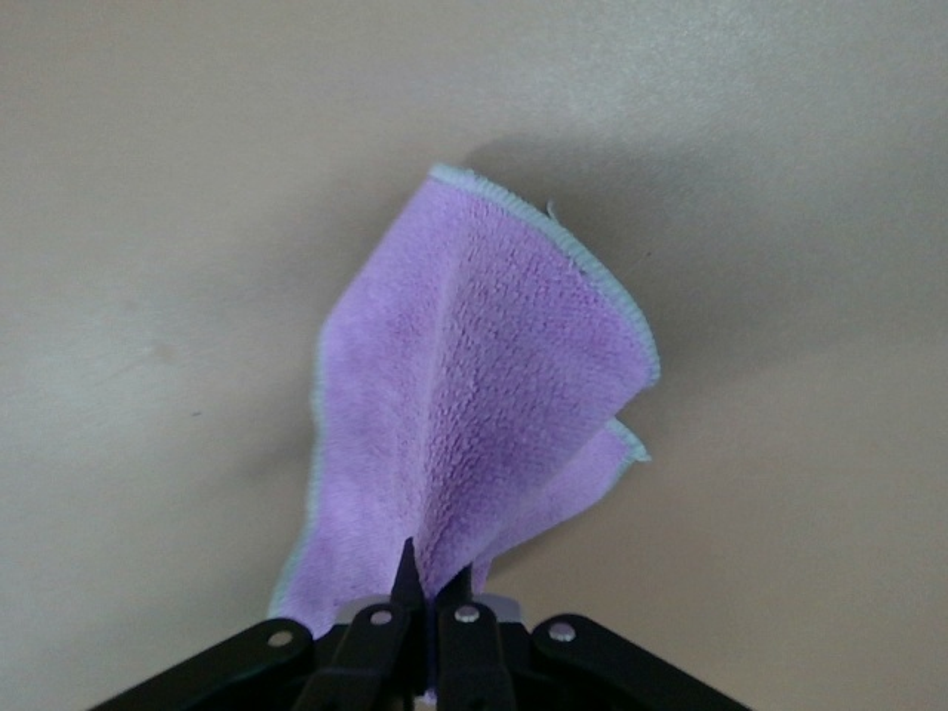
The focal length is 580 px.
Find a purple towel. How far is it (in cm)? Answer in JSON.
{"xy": [485, 351], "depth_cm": 15.5}
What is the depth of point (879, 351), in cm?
20.9
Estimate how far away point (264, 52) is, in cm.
20.0
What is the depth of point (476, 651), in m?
0.102
